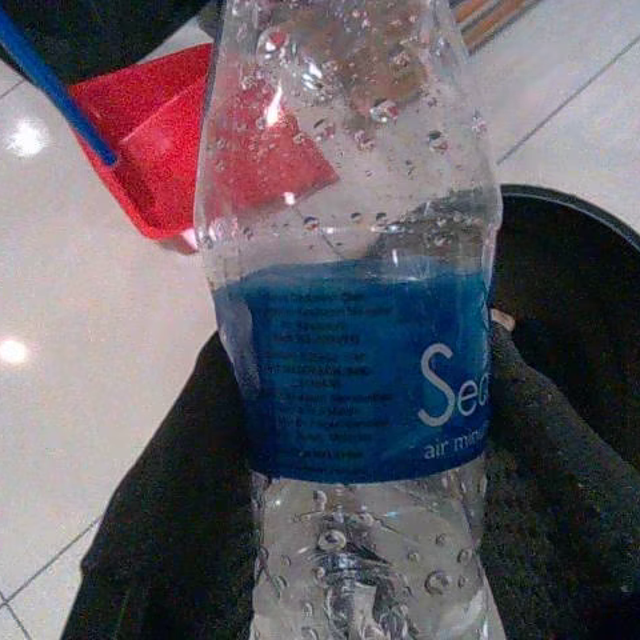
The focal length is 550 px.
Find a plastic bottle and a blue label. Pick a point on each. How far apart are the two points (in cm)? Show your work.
Plastic bottle: at (318, 212), depth ≈ 7.3 cm
Blue label: at (362, 360), depth ≈ 6.7 cm
Offset across the image ≈ 2.0 cm
Depth offset = 7.3 - 6.7 = 0.6 cm
Distance = sqrt(offset across the image^2 + depth offset^2) = sqrt(2.0^2 + 0.6^2) = 2.1 cm
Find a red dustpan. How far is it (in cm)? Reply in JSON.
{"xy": [146, 107], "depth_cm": 70.4}
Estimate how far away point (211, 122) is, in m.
0.085
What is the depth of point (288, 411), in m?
0.070
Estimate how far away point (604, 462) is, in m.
0.064
